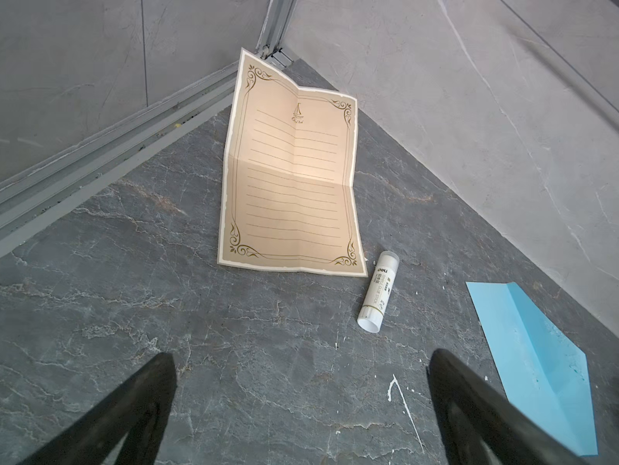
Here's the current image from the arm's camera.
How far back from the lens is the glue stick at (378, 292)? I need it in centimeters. The glue stick at (378, 292) sits about 30.3 cm away.
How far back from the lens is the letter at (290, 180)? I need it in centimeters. The letter at (290, 180) sits about 34.7 cm away.
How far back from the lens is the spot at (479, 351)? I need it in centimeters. The spot at (479, 351) sits about 37.2 cm away.
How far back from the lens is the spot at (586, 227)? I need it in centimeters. The spot at (586, 227) sits about 49.1 cm away.
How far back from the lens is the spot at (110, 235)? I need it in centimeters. The spot at (110, 235) sits about 22.7 cm away.
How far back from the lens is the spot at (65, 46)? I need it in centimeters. The spot at (65, 46) sits about 21.6 cm away.
